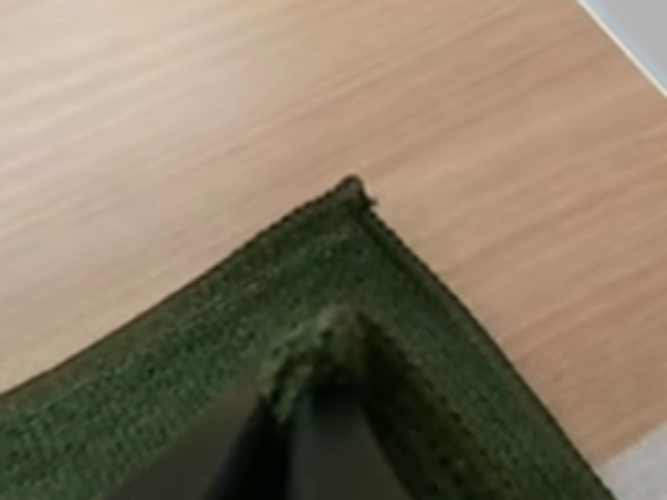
How far does the camera sit from pixel column 538, row 55? Answer in cm.
Answer: 21.9 cm.
How far apart, point to point, are pixel column 29, row 201 and pixel column 509, row 394? Answer in cm.
Answer: 10.5 cm.
Tell me the distance from the camera to pixel column 29, row 201. Answer in cm.
Answer: 21.2 cm.
Give the depth of pixel column 345, row 160 relative to the camera. Answer in cm.
Answer: 21.0 cm.
Find the depth of pixel column 123, row 209. Answer in cm.
Answer: 20.9 cm.
If you measured from the camera, would pixel column 470, row 160 or pixel column 509, row 394 be closer?
Answer: Pixel column 509, row 394.
